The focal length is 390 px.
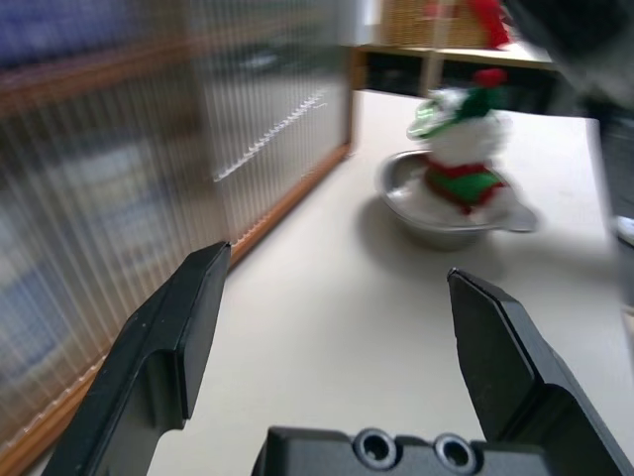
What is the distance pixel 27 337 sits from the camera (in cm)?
19.5

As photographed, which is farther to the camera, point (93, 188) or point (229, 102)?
point (229, 102)

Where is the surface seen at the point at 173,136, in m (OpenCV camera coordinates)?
(-0.088, -0.063, 0.240)

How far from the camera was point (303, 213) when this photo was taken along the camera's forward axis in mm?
407

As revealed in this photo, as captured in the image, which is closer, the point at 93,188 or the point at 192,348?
the point at 192,348

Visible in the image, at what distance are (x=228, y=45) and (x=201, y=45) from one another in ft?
0.08

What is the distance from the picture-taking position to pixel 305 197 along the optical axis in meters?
0.43

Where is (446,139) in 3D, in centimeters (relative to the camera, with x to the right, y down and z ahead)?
(11.1, -8.6, 33.5)

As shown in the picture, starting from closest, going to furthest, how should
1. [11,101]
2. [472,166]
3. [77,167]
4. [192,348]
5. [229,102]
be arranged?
[192,348]
[11,101]
[77,167]
[229,102]
[472,166]

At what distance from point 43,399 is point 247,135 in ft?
0.70

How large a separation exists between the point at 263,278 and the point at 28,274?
17.4 cm

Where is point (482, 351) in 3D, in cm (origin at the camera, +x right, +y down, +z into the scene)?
(3.8, 2.6, 8.8)

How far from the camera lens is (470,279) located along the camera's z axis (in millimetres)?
100

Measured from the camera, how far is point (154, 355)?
0.07 m

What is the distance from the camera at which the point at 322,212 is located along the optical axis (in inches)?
16.10

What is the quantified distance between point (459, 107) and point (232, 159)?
7.70 inches

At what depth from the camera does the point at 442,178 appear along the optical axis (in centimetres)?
35.2

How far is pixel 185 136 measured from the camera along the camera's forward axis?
248mm

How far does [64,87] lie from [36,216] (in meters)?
0.06

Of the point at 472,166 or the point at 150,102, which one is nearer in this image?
the point at 150,102

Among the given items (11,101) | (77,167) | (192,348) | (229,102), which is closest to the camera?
(192,348)

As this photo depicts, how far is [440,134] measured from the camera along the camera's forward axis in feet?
1.11

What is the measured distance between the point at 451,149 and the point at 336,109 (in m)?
0.15
